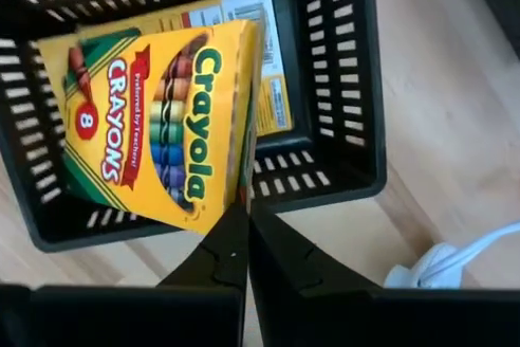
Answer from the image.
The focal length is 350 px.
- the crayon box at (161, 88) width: 6.7 centimeters
